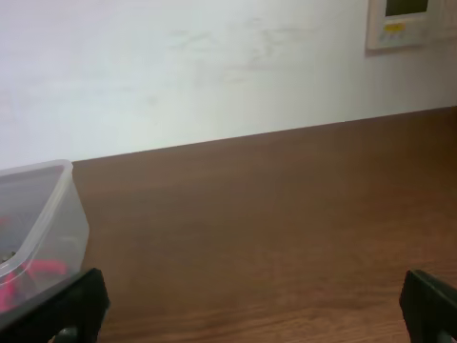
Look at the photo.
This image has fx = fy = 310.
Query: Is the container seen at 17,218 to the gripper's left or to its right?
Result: Left.
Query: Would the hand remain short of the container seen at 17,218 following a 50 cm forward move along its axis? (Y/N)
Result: N.
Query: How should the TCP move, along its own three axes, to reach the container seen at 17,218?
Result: 29.0 cm left, 14.0 cm down and 24.6 cm forward.
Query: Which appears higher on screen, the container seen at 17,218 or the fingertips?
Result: The container seen at 17,218.
